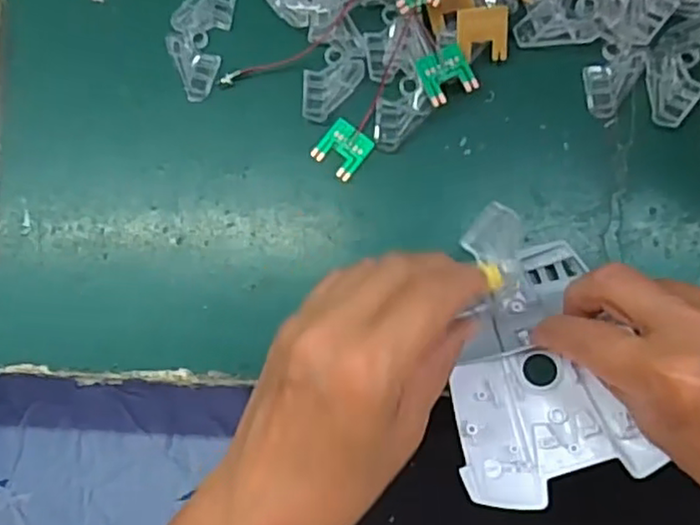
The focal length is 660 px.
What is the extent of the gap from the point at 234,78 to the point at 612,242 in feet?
0.697

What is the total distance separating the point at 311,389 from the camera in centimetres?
23.7

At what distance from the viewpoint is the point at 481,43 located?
334 mm

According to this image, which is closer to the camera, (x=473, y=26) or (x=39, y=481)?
(x=473, y=26)

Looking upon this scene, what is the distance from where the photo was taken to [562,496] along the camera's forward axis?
53.3 cm

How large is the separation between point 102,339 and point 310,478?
6.39 inches

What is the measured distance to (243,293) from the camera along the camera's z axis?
34.3 centimetres

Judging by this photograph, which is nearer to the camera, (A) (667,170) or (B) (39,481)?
(A) (667,170)

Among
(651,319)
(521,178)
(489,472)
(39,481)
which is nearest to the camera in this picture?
(651,319)

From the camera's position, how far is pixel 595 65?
33.7 cm

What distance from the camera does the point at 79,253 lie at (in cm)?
35.3

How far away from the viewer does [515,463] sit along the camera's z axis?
30.7cm

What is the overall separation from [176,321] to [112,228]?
0.063m

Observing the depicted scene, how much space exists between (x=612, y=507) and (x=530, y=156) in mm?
325

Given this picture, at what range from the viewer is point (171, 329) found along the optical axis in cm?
34.3

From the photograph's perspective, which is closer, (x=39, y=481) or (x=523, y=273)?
(x=523, y=273)

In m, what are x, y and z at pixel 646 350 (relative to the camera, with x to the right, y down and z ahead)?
(0.110, 0.033, 0.248)

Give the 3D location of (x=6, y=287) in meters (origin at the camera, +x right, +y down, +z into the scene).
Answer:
(-0.189, 0.014, 0.355)

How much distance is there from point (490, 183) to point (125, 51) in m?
0.215

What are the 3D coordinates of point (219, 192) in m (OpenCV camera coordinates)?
(-0.070, -0.038, 0.351)

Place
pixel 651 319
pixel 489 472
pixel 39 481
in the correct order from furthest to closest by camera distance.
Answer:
pixel 39 481 > pixel 489 472 > pixel 651 319

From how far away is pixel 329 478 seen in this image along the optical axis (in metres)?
0.241

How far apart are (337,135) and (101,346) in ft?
0.551
